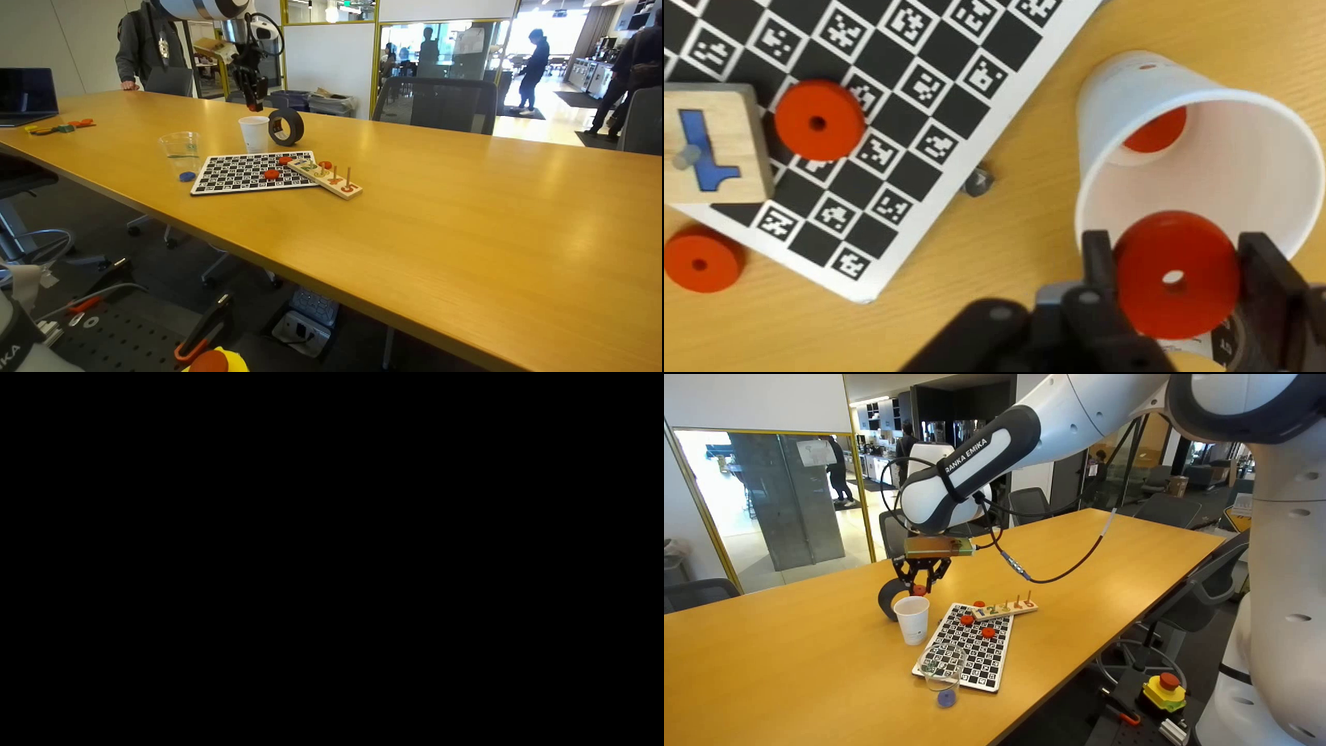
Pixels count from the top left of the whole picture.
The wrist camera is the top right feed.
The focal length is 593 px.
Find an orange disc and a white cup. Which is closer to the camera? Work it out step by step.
Orange disc: at (1178, 289), depth: about 16.6 cm
White cup: at (1236, 169), depth: about 25.9 cm
Compare the depths: 16.6 < 25.9
Closer: orange disc
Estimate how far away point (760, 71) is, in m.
0.258
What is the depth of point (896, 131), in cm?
27.4
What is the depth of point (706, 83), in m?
0.253
